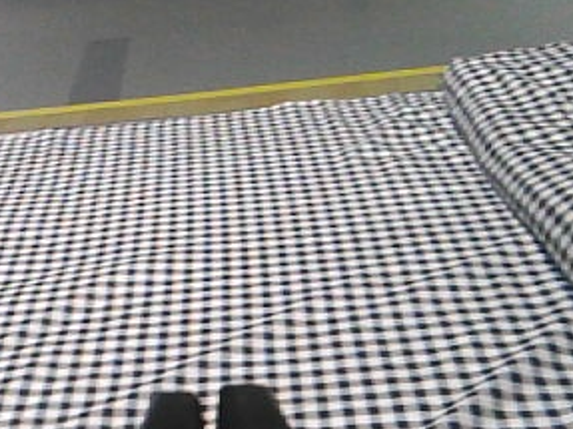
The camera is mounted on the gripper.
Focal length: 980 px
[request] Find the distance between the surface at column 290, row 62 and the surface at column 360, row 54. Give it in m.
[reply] Estimated: 0.23 m.
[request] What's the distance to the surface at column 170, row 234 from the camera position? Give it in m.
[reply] Looks like 1.16 m.
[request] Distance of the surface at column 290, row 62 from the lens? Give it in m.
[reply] Roughly 3.33 m.
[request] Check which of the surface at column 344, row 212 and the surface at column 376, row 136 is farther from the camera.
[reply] The surface at column 376, row 136 lies farther out.
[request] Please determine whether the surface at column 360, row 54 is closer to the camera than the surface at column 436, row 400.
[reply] No
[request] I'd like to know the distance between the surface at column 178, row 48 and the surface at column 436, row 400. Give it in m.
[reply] Best guess: 2.90 m.
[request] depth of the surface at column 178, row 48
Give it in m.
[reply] I'd estimate 3.59 m.
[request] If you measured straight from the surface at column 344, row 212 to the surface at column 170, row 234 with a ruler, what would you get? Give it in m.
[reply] It's about 0.21 m.
